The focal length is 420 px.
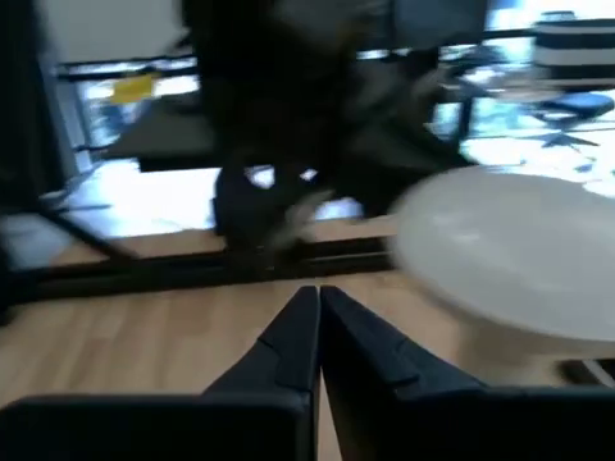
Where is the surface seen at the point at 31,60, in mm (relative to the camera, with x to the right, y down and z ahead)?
(-1549, -953, 2218)

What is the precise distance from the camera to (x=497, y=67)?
2109 mm

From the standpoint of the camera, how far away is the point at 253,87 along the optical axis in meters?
0.251

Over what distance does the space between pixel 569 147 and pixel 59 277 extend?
3.180 metres

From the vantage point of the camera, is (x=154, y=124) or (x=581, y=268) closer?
(x=581, y=268)

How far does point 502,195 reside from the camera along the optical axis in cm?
15.7

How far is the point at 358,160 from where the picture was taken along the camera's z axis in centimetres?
21.1

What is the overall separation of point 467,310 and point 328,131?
0.437 ft

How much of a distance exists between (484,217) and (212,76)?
0.627 ft

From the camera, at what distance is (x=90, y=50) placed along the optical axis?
242.3cm

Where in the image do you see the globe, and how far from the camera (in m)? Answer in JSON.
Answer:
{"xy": [542, 261], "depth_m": 0.129}

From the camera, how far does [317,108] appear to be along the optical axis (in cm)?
22.9

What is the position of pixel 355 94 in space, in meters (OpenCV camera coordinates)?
(0.026, -0.075, 0.230)

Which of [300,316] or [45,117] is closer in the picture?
[300,316]

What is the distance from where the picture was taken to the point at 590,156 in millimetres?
2787

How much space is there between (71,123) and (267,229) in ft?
9.915

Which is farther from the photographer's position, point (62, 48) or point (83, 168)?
point (83, 168)

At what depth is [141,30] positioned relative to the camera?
237.4 centimetres
